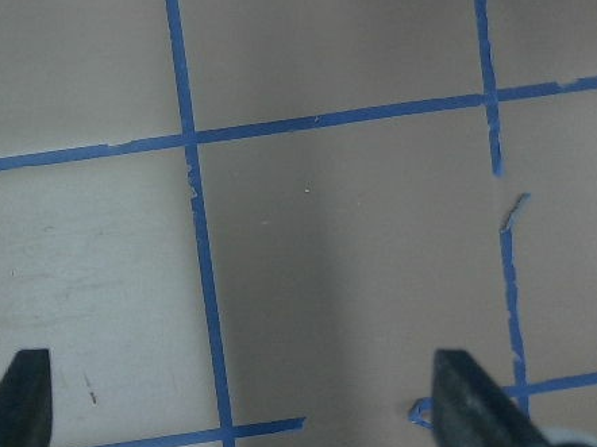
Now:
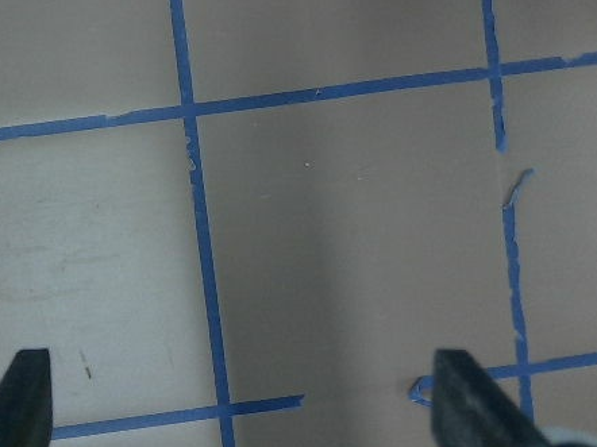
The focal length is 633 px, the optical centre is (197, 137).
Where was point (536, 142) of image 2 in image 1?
[533, 166]
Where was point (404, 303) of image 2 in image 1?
[404, 326]
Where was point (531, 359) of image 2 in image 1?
[529, 380]
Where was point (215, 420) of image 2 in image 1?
[218, 443]
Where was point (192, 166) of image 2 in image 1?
[193, 194]
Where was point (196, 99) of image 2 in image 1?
[197, 127]
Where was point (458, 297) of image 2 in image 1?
[457, 320]
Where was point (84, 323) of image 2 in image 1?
[88, 348]
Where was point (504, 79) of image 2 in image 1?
[500, 104]
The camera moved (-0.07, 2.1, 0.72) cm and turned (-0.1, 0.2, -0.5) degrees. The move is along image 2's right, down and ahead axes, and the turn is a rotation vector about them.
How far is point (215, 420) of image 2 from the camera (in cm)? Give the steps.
Same point in image 1: (218, 443)
Lens distortion: small
Corrected for the turn = (218, 443) rotated by (0.1, -0.2, 0.5) degrees = (213, 442)
Parallax in y = 442 − 420 = 22 px
Pixels from centre = 442 − 137 = 305 px
Depth = (focal length × move down − pixels from centre × move ahead) ÷ parallax = (633 × 2.1 − 305 × 0.72) ÷ 22 = (1329.3 − 219.6) ÷ 22 = 1109.7 ÷ 22 = 50.4 cm
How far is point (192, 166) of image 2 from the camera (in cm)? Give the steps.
Same point in image 1: (193, 194)
Lens distortion: small
Corrected for the turn = (193, 194) rotated by (0.1, -0.2, 0.5) degrees = (190, 193)
Parallax in y = 193 − 166 = 27 px
Pixels from centre = 193 − 137 = 56 px
Depth = (focal length × move down − pixels from centre × move ahead) ÷ parallax = (633 × 2.1 − 56 × 0.72) ÷ 27 = (1329.3 − 40.32) ÷ 27 = 1288.98 ÷ 27 = 47.7 cm
